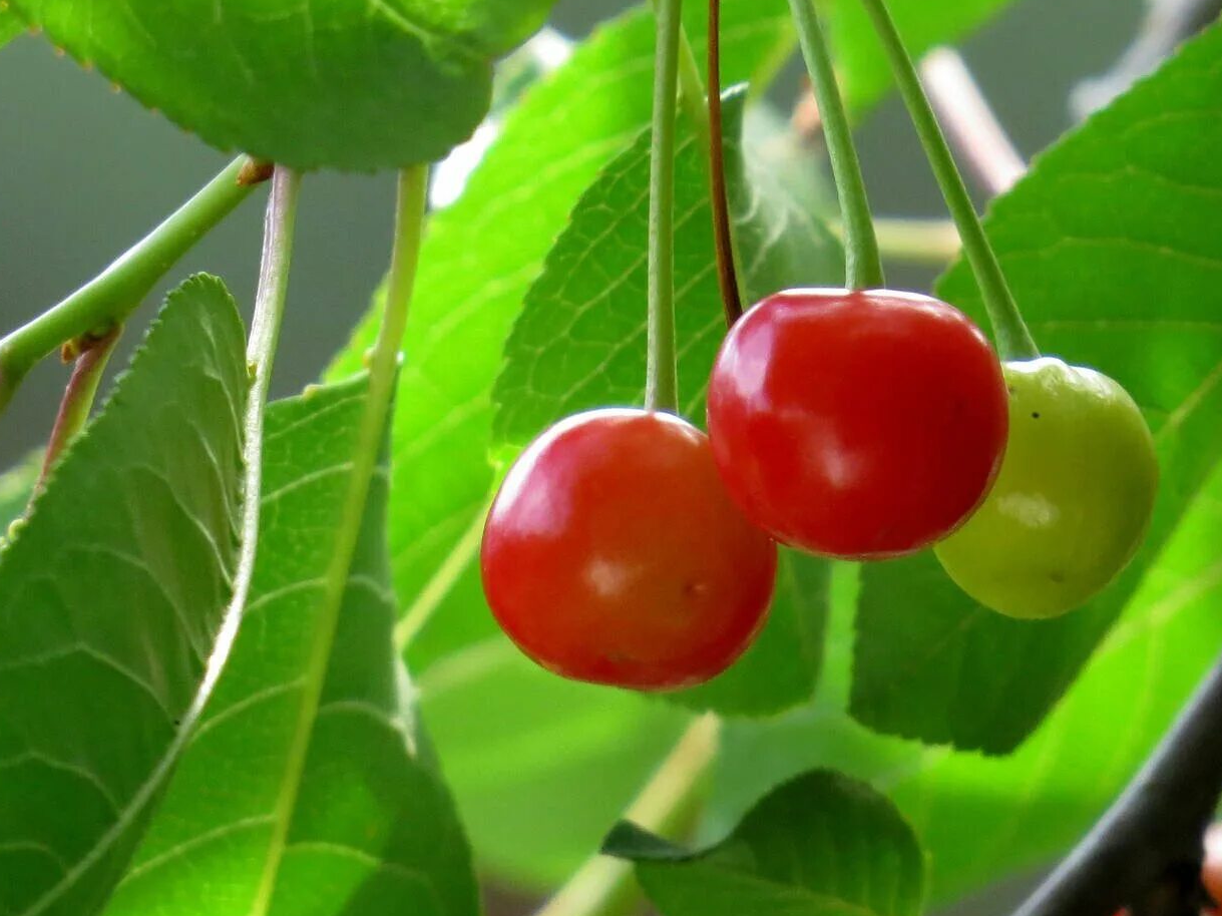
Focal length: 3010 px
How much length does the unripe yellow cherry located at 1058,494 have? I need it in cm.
1.6 centimetres
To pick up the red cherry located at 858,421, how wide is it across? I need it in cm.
1.8 centimetres
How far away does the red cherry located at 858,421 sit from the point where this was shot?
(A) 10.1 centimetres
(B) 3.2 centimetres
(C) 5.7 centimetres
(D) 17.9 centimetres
D
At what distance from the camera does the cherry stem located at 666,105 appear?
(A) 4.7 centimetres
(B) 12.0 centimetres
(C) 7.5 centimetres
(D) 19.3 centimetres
D
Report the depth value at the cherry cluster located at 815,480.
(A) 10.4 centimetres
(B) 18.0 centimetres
B
